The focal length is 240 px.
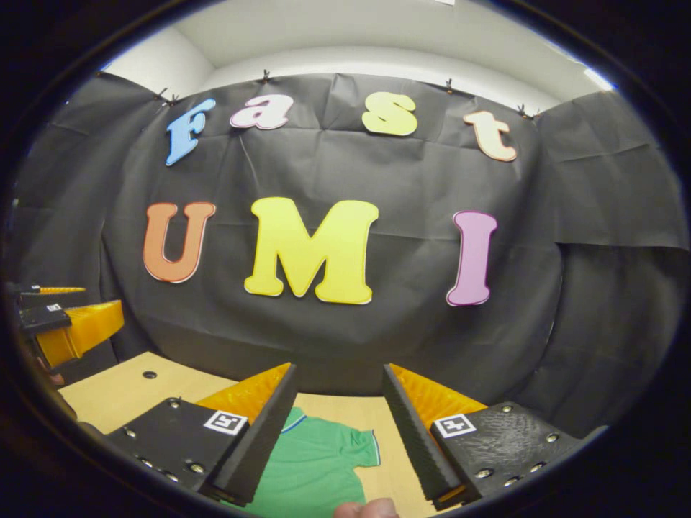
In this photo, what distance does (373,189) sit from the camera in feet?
2.105

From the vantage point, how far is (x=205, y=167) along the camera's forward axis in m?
0.625

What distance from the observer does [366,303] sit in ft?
1.971

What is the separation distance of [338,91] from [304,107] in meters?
0.175

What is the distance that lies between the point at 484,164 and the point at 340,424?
1.023 m

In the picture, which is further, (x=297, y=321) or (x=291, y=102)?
(x=291, y=102)

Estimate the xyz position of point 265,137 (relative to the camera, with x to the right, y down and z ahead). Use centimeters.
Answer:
(-26.8, -46.6, 64.6)

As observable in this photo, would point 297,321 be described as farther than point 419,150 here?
No

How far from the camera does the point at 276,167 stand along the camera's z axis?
64.3 cm

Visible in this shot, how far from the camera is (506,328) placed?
59.8 centimetres

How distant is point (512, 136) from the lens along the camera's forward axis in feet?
2.121

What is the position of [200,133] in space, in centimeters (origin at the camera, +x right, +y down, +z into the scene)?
(-56.3, -56.4, 64.0)

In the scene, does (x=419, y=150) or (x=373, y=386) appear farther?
(x=419, y=150)

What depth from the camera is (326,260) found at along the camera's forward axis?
24.08 inches

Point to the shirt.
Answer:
[314,467]

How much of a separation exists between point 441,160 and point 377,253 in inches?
17.06

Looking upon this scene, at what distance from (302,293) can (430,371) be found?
0.484 metres

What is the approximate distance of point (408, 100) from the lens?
701mm
